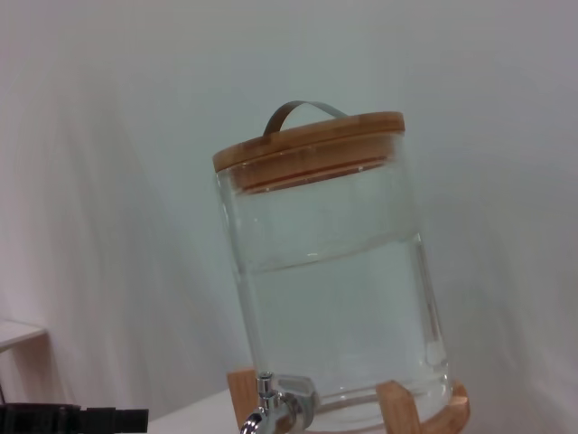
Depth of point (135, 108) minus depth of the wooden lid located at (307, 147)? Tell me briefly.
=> by 642 mm
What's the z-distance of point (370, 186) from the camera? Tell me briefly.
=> Roughly 389 mm from the viewpoint.
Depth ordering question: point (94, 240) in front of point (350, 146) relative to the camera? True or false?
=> false
